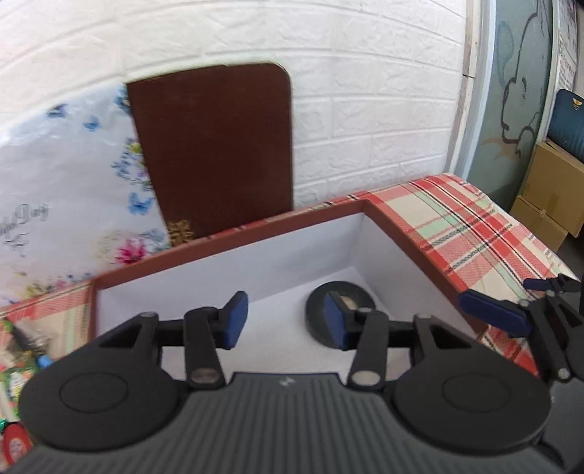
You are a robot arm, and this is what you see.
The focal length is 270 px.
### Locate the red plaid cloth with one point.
(456,233)

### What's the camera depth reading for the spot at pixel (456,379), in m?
0.052m from the camera.

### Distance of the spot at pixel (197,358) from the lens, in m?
About 0.067m.

